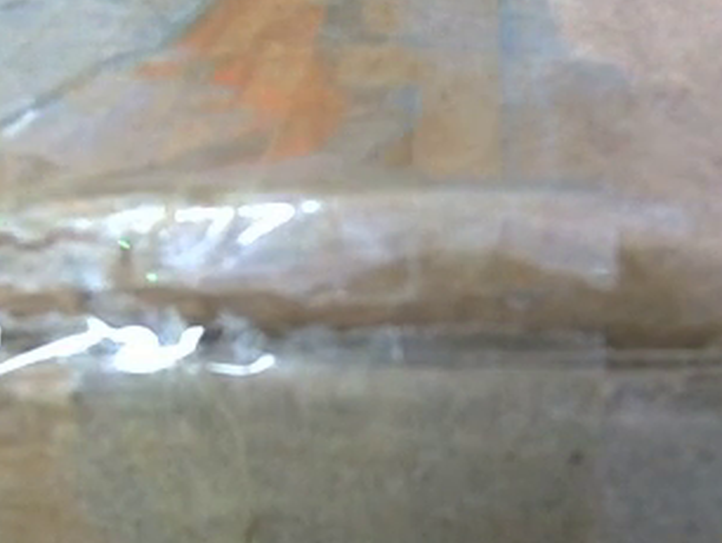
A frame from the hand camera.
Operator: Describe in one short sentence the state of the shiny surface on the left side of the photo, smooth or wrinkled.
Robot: The shiny surface on the left looks wrinkled.
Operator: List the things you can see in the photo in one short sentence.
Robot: There is a blurry brownish surface with an orange patch, a shiny clear film-like strip across the middle, and a dull grey-brown area below it.
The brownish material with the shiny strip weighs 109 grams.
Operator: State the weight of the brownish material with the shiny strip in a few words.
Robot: 109 grams
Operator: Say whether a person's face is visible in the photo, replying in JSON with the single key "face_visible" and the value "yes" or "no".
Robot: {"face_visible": "no"}
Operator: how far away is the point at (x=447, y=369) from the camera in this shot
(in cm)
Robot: about 5.2 centimeters
